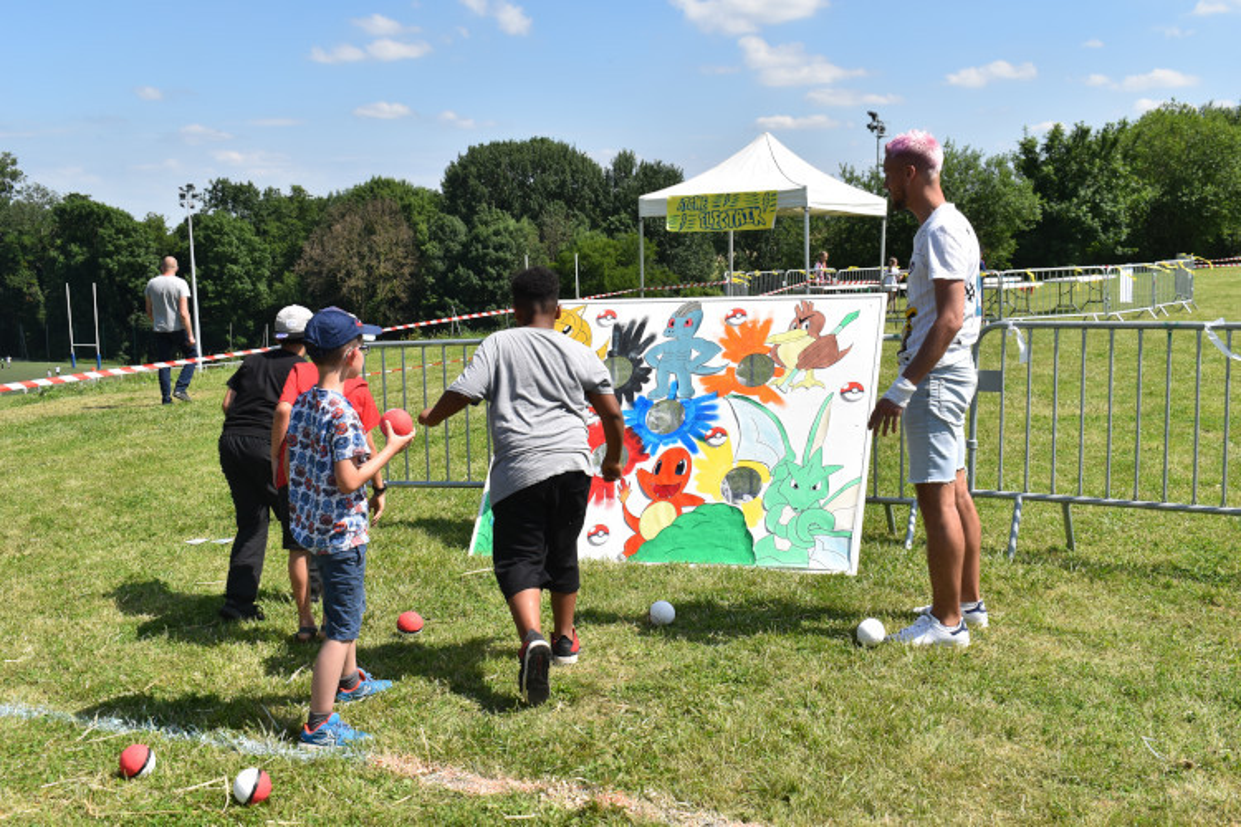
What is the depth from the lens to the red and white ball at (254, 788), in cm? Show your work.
Edges: (232, 786), (272, 786)
True span parallel to the image plane ≈ 13.1 cm
Apparent span = 272 − 232 = 40 px
Focal length ≈ 960 px
Depth = focal length × true span ÷ apparent span = 960 × 13.1 ÷ 40 = 314.4 cm
